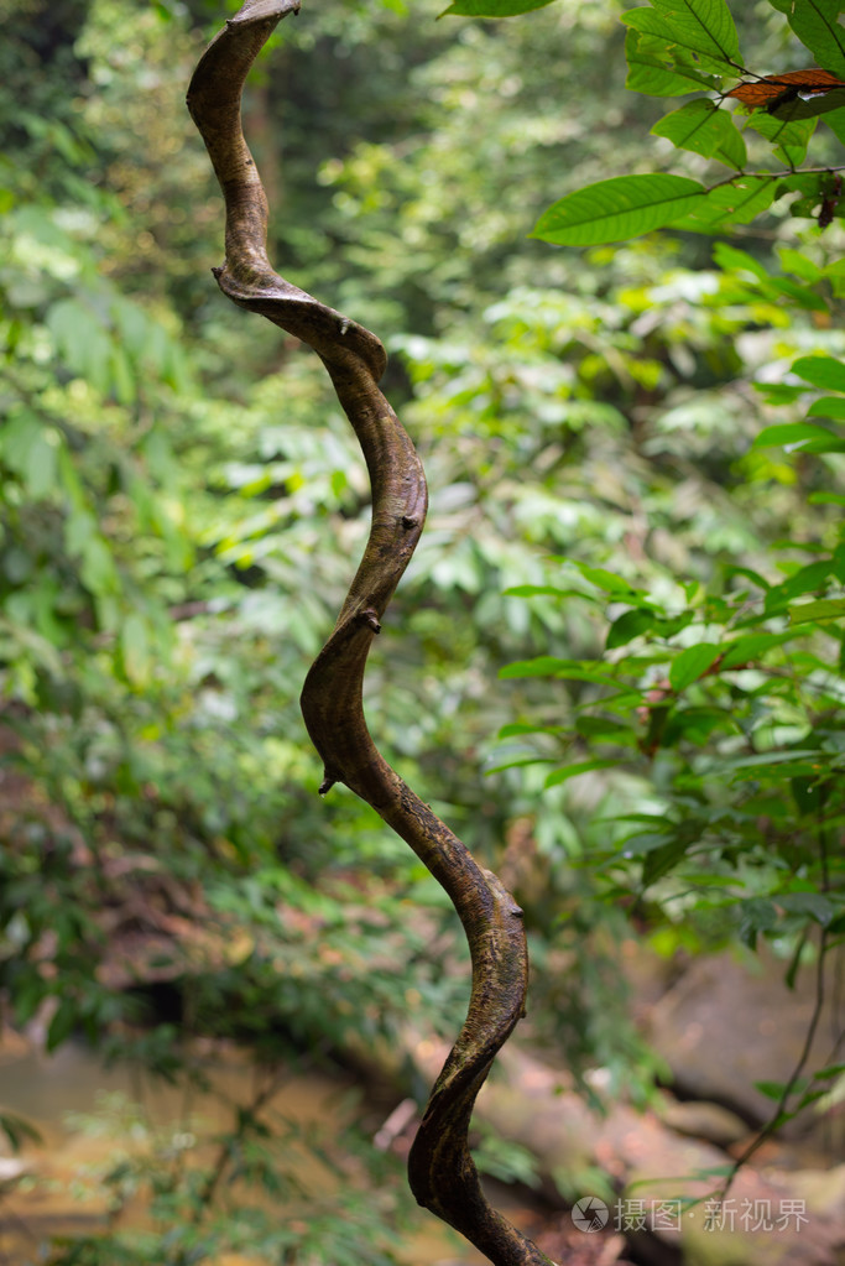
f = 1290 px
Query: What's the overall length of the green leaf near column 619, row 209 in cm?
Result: 12.0 cm.
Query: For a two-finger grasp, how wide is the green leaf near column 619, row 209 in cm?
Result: 4.1 cm.
